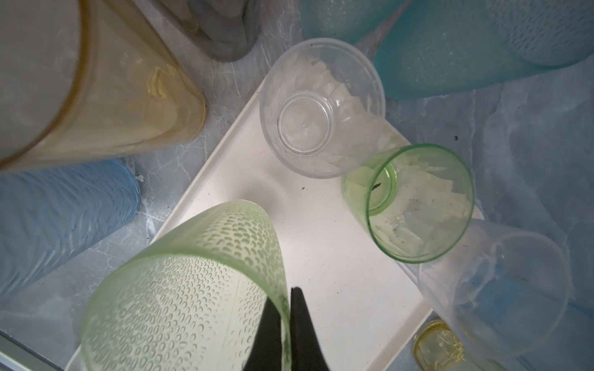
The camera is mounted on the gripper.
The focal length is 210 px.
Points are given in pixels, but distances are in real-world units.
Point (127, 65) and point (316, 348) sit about four inches from each other.
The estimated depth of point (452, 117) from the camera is eight inches.
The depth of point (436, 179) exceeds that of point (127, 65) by three inches.
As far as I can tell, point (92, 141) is three inches from the camera.
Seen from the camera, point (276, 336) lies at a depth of three inches.
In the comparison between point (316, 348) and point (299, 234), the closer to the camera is point (316, 348).
